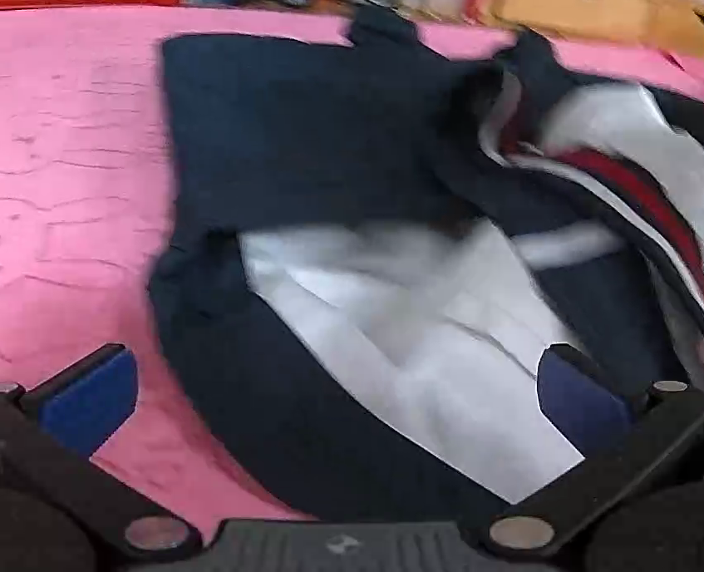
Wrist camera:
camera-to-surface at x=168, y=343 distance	23 cm
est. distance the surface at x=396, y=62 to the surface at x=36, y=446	39 cm
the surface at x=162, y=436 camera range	21 cm
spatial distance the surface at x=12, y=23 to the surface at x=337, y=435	49 cm
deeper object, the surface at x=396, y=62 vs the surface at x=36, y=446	The surface at x=396, y=62
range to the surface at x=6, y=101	37 cm
